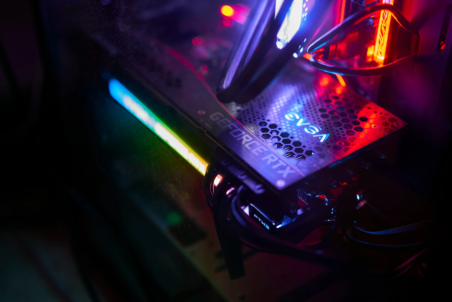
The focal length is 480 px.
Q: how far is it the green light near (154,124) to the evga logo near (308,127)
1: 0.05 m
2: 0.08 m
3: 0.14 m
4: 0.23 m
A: 3
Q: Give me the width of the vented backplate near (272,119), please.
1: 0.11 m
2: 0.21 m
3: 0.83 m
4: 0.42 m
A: 1
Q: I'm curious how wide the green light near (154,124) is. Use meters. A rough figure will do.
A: 0.01 m.
